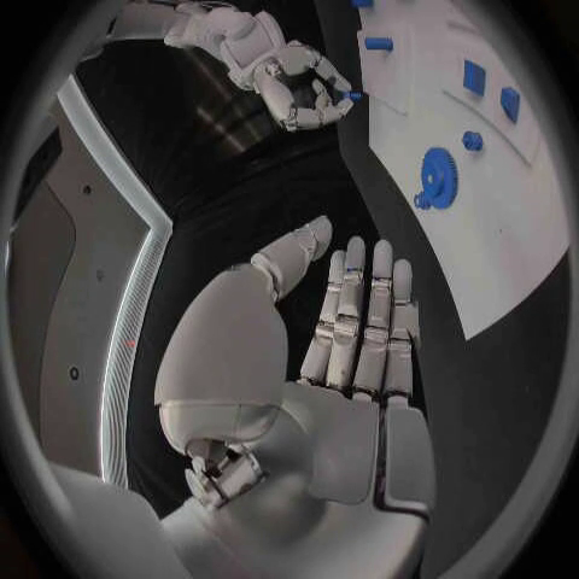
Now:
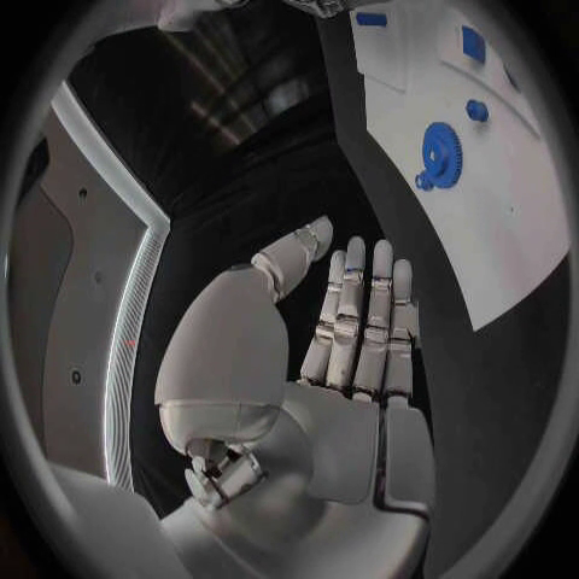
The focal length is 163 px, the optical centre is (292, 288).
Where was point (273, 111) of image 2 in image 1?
[278, 121]
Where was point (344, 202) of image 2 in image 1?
[345, 212]
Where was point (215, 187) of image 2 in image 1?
[218, 192]
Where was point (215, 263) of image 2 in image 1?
[217, 268]
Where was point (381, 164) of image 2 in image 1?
[382, 180]
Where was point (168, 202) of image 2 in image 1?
[171, 204]
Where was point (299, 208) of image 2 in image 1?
[301, 217]
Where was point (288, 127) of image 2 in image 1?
[292, 136]
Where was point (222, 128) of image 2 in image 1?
[227, 135]
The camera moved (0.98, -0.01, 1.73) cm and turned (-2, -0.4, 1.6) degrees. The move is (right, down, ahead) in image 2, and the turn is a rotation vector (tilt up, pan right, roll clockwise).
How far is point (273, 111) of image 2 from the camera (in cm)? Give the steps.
In image 1: (278, 121)
Lens distortion: too large to triangulate
Depth by eye ≈ 83.4 cm
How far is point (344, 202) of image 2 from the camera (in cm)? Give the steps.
In image 1: (345, 212)
Lens distortion: too large to triangulate
Depth by eye ≈ 71.5 cm
